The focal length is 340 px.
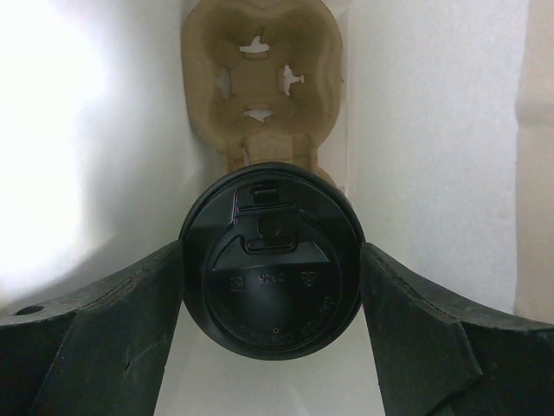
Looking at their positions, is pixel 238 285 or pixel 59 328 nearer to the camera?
pixel 59 328

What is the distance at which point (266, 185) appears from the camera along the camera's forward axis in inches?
5.61

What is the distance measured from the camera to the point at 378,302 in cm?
11.3

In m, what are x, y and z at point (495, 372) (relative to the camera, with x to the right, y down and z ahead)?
(0.034, 0.026, 0.053)

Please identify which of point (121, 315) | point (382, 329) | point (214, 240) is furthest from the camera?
point (214, 240)

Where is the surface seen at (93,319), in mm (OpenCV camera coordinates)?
(-43, 26, 76)

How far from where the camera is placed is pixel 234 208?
0.14 meters

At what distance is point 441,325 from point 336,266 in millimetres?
78

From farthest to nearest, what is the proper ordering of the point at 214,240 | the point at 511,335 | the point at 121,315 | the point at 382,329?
the point at 214,240
the point at 382,329
the point at 121,315
the point at 511,335

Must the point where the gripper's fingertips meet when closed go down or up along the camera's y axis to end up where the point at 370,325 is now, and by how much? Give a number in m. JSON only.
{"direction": "down", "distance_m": 0.025}

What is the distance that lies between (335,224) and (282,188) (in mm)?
27

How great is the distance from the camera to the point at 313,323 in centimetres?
14.7

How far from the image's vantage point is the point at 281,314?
14.6cm

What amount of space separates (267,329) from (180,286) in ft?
0.14

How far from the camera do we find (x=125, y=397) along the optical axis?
91 millimetres

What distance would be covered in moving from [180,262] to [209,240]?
0.01 metres

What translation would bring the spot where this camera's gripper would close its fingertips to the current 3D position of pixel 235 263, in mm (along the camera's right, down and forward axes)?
(-15, 6, -4)

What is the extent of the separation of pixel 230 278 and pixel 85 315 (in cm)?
7.5

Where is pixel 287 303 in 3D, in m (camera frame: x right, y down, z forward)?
(0.002, 0.042, 0.146)

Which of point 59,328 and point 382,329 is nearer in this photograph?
point 59,328

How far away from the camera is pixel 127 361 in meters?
0.09

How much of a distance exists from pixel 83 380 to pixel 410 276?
8.7cm

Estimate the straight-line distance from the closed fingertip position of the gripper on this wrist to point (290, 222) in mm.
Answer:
15

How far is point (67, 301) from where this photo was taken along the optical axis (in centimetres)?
8.3

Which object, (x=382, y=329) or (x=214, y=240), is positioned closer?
(x=382, y=329)

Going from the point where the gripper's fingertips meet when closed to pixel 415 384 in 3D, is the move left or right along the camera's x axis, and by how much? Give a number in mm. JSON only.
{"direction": "right", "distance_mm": 37}

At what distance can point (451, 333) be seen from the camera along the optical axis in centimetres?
6.3
